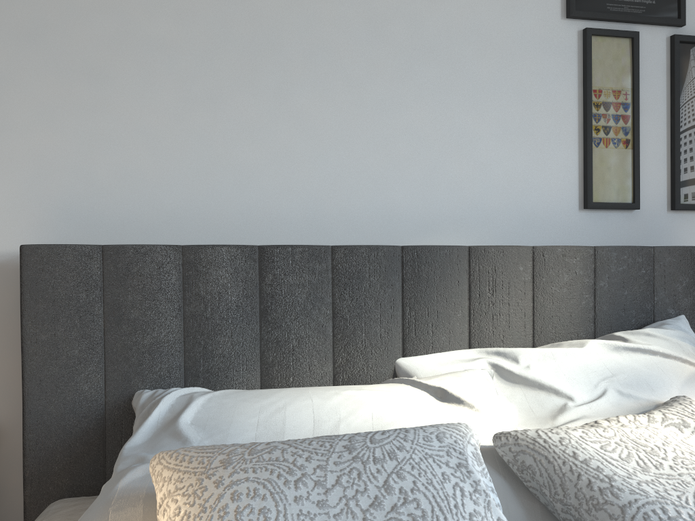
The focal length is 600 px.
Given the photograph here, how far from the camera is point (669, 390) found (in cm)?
128

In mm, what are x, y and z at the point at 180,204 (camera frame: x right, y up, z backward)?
(-413, 166, -1492)

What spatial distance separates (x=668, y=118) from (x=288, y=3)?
112 cm

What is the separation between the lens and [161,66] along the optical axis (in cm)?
148

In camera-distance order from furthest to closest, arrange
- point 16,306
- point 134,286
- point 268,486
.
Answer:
1. point 16,306
2. point 134,286
3. point 268,486

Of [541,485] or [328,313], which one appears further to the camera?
[328,313]

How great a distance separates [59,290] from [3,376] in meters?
0.31

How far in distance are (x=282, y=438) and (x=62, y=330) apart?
0.56m

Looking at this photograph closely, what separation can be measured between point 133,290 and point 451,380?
712mm

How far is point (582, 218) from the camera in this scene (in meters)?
1.69

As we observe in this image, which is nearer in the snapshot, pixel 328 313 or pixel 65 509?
pixel 65 509

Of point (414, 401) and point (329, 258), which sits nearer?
point (414, 401)

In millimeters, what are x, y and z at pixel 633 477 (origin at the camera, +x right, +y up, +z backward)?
(422, -303, -887)

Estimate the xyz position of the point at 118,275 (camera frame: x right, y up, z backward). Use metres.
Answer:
(-0.50, -0.01, -1.31)

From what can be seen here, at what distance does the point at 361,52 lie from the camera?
1.57 metres

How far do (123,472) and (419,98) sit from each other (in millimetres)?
1147

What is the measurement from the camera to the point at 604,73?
5.55ft

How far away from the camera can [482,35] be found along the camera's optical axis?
1634 mm

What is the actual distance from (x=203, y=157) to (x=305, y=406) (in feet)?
2.28

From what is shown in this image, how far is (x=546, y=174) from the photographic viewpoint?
167 centimetres

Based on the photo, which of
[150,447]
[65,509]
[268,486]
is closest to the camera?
[268,486]

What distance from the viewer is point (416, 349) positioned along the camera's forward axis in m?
1.44

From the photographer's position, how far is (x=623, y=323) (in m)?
1.53
